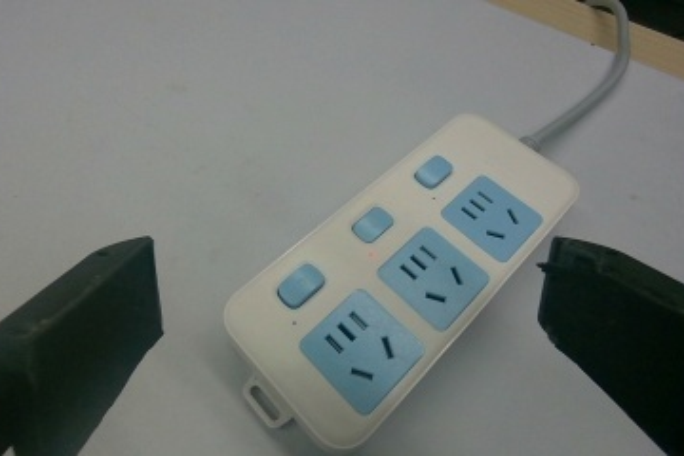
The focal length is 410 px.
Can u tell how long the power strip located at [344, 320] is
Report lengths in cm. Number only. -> 17.4
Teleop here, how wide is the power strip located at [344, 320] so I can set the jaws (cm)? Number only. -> 6.9
